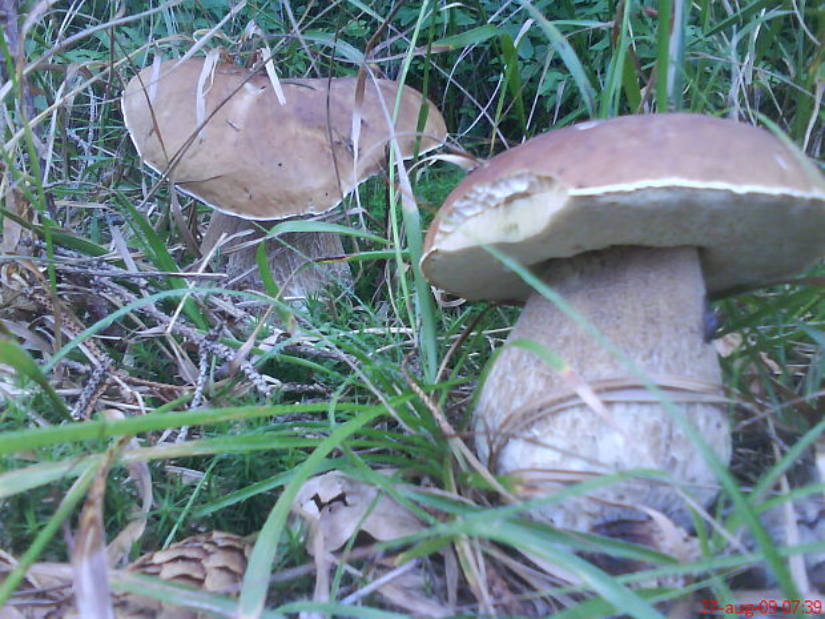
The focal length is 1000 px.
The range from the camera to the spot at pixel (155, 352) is 0.479 m.
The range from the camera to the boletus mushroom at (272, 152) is 0.546 m.
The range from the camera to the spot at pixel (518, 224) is 0.334 m.
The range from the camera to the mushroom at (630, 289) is 0.367 m.
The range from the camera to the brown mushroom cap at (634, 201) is 0.311 m.
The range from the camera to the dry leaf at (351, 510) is 0.357 m.
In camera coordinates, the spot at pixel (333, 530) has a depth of 0.351 m.
